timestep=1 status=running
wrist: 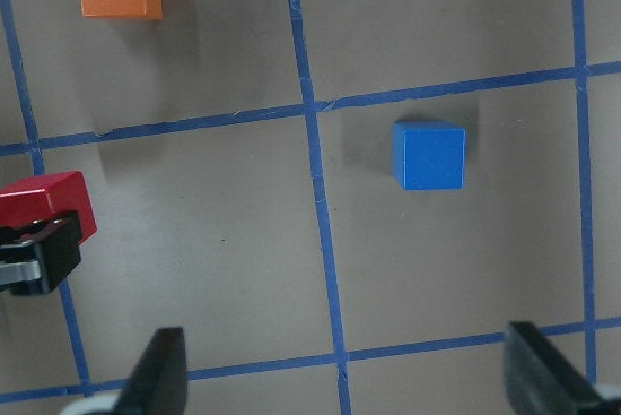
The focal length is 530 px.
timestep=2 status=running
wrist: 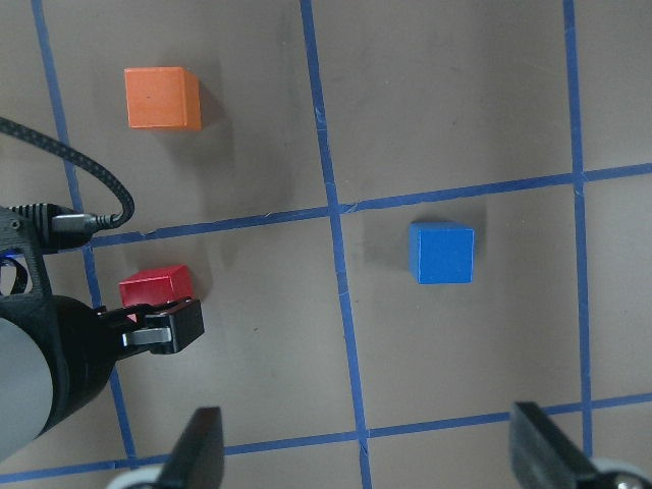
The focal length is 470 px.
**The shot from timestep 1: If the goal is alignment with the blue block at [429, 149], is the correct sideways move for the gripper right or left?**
right

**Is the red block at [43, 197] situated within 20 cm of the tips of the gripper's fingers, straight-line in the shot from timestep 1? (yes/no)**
no

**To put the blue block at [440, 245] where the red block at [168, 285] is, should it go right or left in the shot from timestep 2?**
left

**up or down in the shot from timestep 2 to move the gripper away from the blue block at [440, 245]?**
down

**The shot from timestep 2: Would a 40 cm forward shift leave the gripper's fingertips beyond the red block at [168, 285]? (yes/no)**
yes

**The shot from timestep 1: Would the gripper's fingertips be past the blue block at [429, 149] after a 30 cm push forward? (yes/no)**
yes

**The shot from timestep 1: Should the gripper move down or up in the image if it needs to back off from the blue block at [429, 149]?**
down

